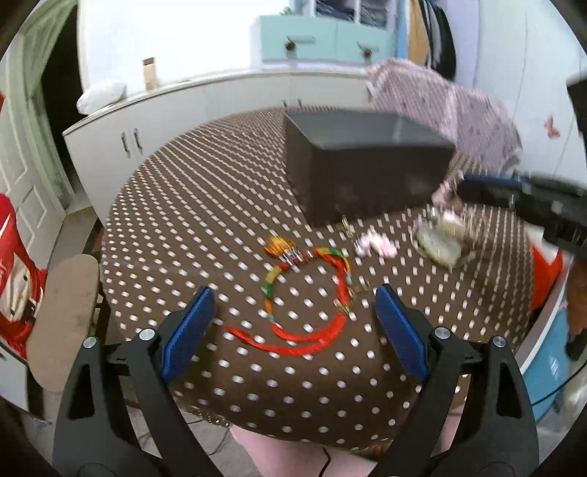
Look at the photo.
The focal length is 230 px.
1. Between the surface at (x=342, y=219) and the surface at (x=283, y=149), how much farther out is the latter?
11.0 cm
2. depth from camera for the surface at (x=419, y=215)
18.8 cm
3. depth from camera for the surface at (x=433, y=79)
63.3 cm
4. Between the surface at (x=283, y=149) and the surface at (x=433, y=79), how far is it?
82.0 cm
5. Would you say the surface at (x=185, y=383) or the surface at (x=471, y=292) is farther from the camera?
the surface at (x=471, y=292)
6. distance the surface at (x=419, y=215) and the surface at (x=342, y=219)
7.9 cm
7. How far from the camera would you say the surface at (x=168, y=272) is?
14.0 cm
